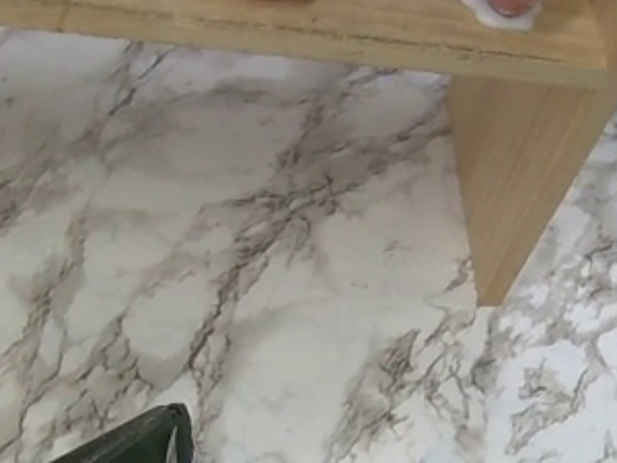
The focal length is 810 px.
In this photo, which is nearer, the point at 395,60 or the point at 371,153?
the point at 395,60

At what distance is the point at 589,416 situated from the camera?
50.0 cm

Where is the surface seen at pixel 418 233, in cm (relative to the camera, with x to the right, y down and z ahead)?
(7.9, 0.2, 57.3)

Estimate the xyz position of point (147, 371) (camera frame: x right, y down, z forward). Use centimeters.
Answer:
(-9.3, 8.3, 48.8)

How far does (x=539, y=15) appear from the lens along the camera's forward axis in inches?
15.11

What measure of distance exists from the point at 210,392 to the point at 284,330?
0.062m

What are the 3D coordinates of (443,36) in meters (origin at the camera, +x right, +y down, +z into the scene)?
(0.061, -0.087, 0.366)

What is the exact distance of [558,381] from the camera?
513 millimetres

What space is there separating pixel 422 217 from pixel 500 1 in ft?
0.777

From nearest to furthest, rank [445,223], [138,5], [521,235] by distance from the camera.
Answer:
[138,5] → [521,235] → [445,223]

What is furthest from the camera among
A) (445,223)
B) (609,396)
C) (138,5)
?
(445,223)

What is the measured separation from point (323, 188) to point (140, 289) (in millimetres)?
147

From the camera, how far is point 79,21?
1.154 ft

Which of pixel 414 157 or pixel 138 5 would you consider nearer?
pixel 138 5

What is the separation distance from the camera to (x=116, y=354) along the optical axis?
49.3cm

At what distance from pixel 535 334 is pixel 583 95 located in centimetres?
19.5

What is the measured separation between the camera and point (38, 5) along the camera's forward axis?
1.139 feet

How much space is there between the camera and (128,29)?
355 mm

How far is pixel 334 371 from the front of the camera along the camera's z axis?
1.642 ft

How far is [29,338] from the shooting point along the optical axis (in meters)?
0.494

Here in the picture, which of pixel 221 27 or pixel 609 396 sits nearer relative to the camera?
pixel 221 27

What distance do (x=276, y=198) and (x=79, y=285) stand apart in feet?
0.465

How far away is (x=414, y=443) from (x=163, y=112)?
299 mm
